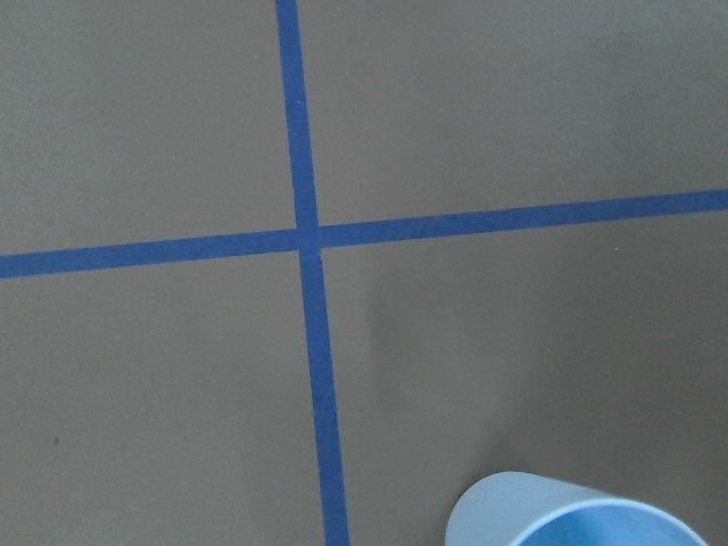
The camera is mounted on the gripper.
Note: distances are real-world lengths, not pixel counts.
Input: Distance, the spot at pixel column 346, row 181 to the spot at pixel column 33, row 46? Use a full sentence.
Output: The real-world distance between the spot at pixel column 346, row 181 and the spot at pixel column 33, row 46 is approximately 6.2 inches.
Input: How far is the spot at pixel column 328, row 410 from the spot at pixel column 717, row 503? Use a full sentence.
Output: The distance from the spot at pixel column 328, row 410 to the spot at pixel column 717, row 503 is 7.1 inches.
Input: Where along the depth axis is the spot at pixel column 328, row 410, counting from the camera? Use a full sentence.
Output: The spot at pixel column 328, row 410 has a depth from the camera of 9.1 inches.
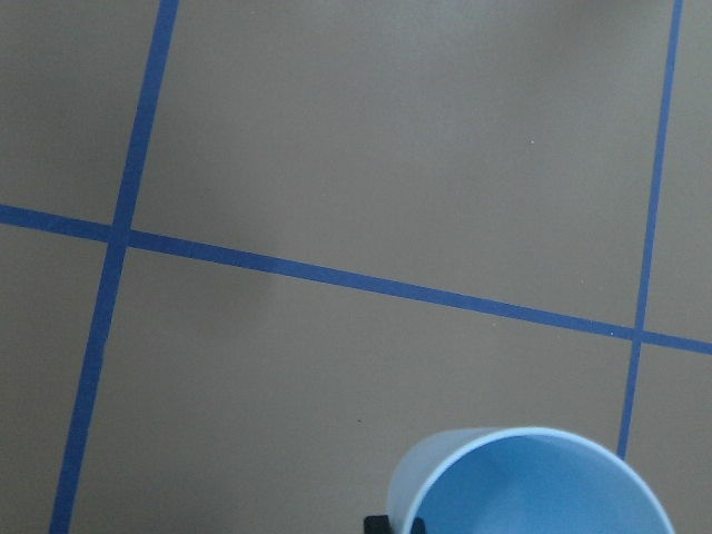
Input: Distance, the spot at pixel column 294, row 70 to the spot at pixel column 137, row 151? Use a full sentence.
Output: The real-world distance between the spot at pixel column 294, row 70 and the spot at pixel column 137, row 151 is approximately 4.3 inches.
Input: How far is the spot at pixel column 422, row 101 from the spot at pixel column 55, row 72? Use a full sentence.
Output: The distance from the spot at pixel column 422, row 101 to the spot at pixel column 55, row 72 is 8.9 inches.
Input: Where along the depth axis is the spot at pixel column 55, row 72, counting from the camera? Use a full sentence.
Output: The spot at pixel column 55, row 72 has a depth from the camera of 11.2 inches.
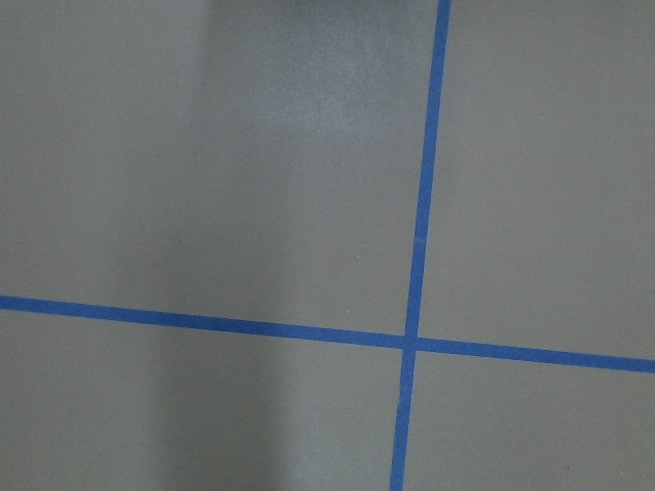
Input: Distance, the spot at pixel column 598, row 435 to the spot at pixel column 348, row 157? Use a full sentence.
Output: The real-world distance between the spot at pixel column 598, row 435 and the spot at pixel column 348, row 157 is approximately 11.4 inches.
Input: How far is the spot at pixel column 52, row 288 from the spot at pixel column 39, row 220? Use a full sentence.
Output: The distance from the spot at pixel column 52, row 288 to the spot at pixel column 39, row 220 is 2.1 inches.
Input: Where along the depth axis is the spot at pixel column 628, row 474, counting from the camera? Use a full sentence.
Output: The spot at pixel column 628, row 474 has a depth from the camera of 14.2 inches.
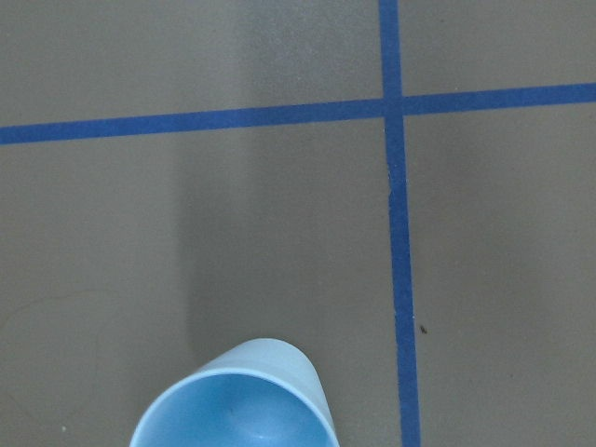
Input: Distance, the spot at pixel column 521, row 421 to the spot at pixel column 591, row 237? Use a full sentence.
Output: The real-world distance between the spot at pixel column 521, row 421 and the spot at pixel column 591, row 237 is approximately 4.1 inches.
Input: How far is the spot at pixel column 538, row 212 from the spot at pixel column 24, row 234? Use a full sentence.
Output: The distance from the spot at pixel column 538, row 212 to the spot at pixel column 24, row 234 is 11.1 inches.
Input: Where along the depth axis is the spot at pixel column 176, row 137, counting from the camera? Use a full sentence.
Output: The spot at pixel column 176, row 137 has a depth from the camera of 9.3 inches.
